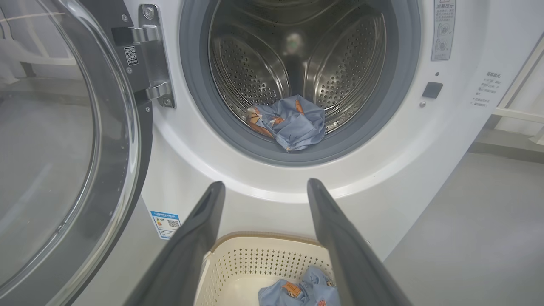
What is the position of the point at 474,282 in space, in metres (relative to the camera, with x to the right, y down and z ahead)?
(0.544, 0.365, 0.510)

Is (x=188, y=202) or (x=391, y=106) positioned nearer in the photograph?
(x=391, y=106)

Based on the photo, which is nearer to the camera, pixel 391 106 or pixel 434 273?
pixel 391 106

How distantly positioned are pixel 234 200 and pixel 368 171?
25.3 centimetres

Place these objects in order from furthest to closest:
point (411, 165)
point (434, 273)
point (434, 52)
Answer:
1. point (434, 273)
2. point (411, 165)
3. point (434, 52)

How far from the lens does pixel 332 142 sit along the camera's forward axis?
365 millimetres

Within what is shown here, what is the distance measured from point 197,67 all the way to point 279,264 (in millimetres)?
427

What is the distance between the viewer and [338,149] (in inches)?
13.93

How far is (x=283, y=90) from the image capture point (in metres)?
0.647

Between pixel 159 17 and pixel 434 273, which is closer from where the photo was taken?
pixel 159 17

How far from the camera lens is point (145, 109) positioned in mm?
277

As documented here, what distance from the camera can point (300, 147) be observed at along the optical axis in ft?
1.258

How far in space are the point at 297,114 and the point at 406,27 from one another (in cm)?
19.9

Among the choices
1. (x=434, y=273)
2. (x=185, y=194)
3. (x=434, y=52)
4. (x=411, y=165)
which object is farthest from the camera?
(x=434, y=273)

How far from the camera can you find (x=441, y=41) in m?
0.250

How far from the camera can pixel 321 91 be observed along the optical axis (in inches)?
25.36

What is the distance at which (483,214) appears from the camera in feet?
2.446

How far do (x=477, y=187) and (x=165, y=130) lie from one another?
125.1 cm

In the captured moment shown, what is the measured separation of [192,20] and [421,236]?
0.797 metres

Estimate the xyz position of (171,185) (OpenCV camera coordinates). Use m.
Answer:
(-0.194, 0.077, 0.403)

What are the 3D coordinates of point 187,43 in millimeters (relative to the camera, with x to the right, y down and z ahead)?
(-113, -140, 279)

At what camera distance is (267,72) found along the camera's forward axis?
0.624m

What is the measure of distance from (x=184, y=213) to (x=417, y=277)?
0.591 meters
